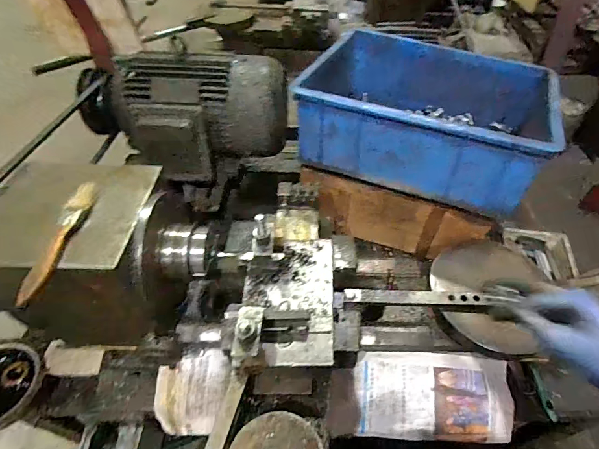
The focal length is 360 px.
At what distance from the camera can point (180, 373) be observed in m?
0.58

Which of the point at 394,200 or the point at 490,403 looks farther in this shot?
the point at 394,200

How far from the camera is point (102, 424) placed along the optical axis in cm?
59.1

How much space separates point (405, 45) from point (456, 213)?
1.184ft

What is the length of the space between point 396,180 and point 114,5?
2.305 feet

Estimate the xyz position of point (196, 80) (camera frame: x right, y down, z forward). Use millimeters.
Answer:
(-181, -259, 672)

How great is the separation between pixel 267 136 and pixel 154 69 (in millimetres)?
231

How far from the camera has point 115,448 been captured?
0.59m

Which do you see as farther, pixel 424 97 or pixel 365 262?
pixel 424 97

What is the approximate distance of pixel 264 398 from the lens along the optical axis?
435mm

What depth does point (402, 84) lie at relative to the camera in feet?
2.46

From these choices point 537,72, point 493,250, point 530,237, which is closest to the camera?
point 493,250

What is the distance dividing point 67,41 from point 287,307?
0.88 metres

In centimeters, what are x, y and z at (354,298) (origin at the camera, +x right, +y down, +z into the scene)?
(7.8, 10.4, 50.2)

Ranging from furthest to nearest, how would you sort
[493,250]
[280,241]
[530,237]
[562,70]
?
[562,70], [530,237], [493,250], [280,241]

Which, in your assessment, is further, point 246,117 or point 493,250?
point 246,117

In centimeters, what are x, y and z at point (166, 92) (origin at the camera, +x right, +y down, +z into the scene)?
(-23.5, -23.8, 67.5)

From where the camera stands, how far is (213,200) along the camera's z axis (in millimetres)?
759

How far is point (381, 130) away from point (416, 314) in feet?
0.94

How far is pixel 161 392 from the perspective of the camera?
1.895ft

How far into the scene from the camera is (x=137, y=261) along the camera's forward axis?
0.41m

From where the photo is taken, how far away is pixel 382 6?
3.645 feet

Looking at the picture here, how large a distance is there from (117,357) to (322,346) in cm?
38.0
